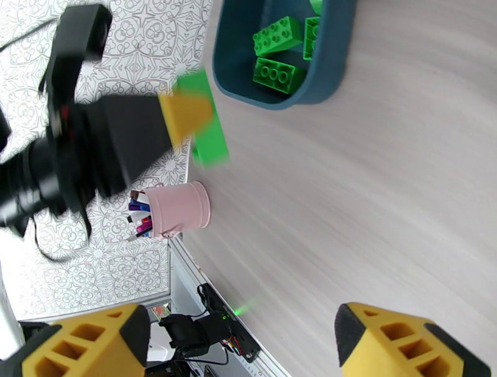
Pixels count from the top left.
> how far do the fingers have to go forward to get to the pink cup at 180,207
32.8 cm
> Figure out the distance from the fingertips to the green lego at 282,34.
27.8 cm
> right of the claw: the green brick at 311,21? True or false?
True
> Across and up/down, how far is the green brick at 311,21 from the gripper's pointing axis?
6.5 cm right, then 14.0 cm up
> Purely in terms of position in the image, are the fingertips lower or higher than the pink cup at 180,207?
Lower
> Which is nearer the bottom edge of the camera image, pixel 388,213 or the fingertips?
The fingertips
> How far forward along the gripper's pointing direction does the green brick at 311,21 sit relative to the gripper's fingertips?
21.6 cm
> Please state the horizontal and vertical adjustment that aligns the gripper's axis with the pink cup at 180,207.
11.6 cm left, then 14.4 cm down
